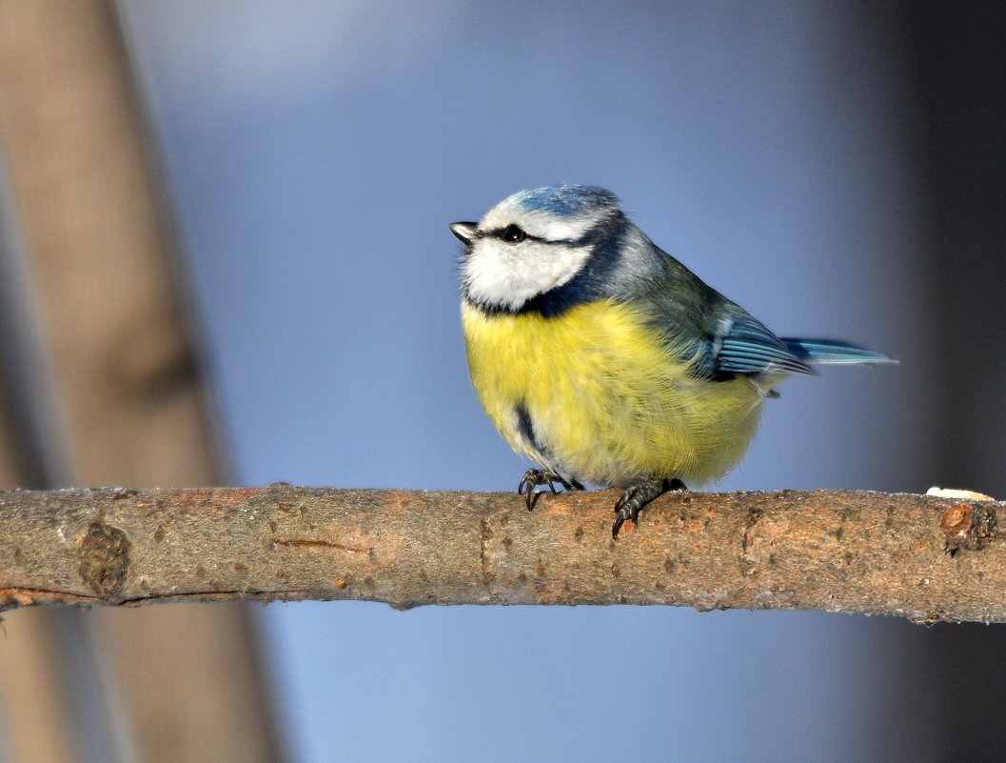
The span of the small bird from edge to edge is 6.4 cm.
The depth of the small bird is 32.7 cm.
